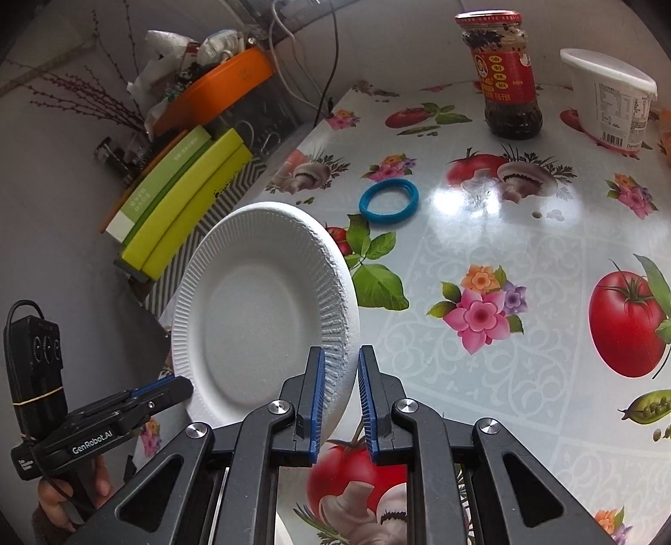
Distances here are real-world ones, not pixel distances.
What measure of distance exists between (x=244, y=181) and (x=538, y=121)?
43.7 cm

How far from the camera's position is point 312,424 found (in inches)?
2.89

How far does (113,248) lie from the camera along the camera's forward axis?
2.382ft

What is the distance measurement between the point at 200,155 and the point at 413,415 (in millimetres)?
463

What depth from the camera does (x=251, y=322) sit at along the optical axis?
16.5 cm

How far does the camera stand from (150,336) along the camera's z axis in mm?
877

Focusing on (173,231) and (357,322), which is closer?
(357,322)

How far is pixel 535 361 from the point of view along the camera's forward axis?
10.6 centimetres

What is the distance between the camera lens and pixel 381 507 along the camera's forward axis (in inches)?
3.89

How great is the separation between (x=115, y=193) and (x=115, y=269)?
27.6 centimetres

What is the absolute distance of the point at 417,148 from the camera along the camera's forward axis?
0.860 ft

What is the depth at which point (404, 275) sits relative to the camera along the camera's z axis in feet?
0.589

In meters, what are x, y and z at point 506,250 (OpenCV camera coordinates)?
(0.111, -0.016, 0.150)

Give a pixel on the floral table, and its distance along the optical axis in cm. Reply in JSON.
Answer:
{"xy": [491, 259], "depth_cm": 15.2}

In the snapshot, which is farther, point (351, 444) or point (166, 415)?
point (166, 415)

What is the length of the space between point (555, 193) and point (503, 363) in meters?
0.141

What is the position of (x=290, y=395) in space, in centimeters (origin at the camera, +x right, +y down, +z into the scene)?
(-1.6, 4.3, 8.6)

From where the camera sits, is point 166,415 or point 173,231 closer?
point 166,415
